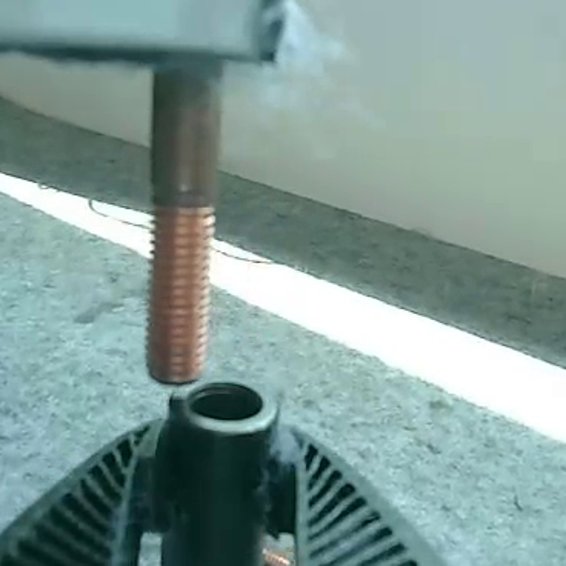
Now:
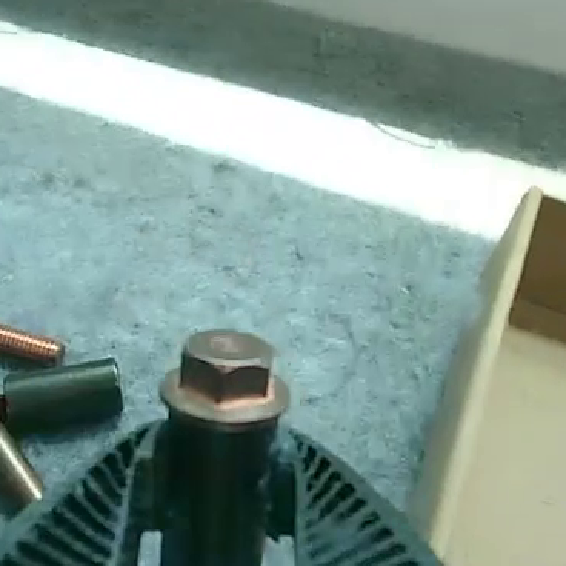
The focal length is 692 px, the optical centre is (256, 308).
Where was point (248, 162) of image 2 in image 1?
[463, 401]
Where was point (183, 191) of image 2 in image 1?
[401, 421]
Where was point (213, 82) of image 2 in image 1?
[427, 321]
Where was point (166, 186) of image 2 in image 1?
[385, 415]
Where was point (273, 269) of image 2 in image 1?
[491, 516]
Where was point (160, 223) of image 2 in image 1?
[380, 451]
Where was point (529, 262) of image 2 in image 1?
out of view
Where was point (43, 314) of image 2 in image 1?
hidden
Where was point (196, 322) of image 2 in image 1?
hidden
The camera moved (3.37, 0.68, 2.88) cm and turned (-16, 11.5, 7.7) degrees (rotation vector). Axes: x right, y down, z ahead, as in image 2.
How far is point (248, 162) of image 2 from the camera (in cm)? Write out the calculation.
In image 1: (463, 401)
Lens distortion: small
Without the rotation = (463, 401) rotated by (16, -11.5, -7.7) degrees = (316, 188)
Shift in x = 316 − 248 = 68 px
Pixels from centre = 316 − 256 = 60 px
Depth = (focal length × move right − pixels from centre × move ahead) / shift = (692 × 3.37 − 60 × 2.88) / 68 = (2332.04 − 172.8) / 68 = 2159.24 / 68 = 31.8 cm
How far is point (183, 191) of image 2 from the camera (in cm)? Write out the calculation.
In image 1: (401, 421)
Lens distortion: small
Without the rotation = (401, 421) rotated by (16, -11.5, -7.7) degrees = (260, 215)
Shift in x = 260 − 183 = 77 px
Pixels from centre = 260 − 256 = 4 px
Depth = (focal length × move right − pixels from centre × move ahead) / shift = (692 × 3.37 − 4 × 2.88) / 77 = (2332.04 − 11.52) / 77 = 2320.52 / 77 = 30.1 cm
